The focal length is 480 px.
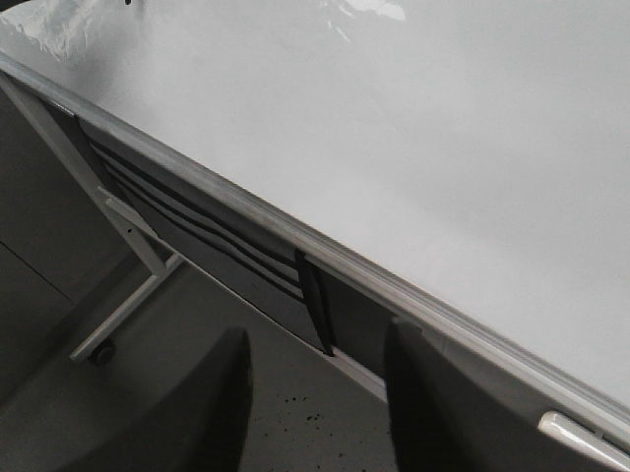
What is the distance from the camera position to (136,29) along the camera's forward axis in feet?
1.316

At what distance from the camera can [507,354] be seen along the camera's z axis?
28.4 centimetres

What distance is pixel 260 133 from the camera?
35.4 cm

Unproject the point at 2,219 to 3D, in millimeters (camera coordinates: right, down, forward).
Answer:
(-605, -11, 929)

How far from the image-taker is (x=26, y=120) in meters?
0.844

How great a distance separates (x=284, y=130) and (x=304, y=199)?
5.1 cm

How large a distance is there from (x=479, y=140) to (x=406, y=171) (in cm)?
4.8

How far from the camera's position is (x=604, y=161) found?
0.229m

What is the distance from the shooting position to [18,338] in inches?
44.81

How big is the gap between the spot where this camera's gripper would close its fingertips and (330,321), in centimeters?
50.6

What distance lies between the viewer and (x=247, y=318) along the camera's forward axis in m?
1.241

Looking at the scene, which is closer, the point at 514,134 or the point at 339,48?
the point at 514,134

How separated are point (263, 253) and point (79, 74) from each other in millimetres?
250

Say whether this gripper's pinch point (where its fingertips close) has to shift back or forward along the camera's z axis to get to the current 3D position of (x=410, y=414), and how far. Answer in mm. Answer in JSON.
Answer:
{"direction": "back", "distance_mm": 26}

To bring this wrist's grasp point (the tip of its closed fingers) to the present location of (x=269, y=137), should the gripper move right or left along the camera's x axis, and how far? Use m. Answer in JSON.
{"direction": "left", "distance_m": 0.037}

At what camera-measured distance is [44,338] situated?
1193mm

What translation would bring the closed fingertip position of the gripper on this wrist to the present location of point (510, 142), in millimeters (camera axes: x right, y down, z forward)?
(99, -75, 135)

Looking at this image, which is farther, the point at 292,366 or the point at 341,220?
the point at 292,366

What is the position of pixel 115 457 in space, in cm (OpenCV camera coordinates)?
(-2.7, 3.0, 6.4)

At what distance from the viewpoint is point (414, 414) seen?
3.51 inches

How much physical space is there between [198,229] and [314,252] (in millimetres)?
318

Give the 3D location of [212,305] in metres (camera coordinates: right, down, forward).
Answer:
(-0.283, 0.211, 1.276)

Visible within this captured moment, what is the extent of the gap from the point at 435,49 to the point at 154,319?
1.184 metres

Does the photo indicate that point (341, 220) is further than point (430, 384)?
Yes

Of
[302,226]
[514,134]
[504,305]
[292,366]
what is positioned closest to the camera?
[514,134]

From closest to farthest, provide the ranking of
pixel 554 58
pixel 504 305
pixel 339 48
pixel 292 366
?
pixel 554 58, pixel 504 305, pixel 339 48, pixel 292 366

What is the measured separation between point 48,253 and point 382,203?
98.2 cm
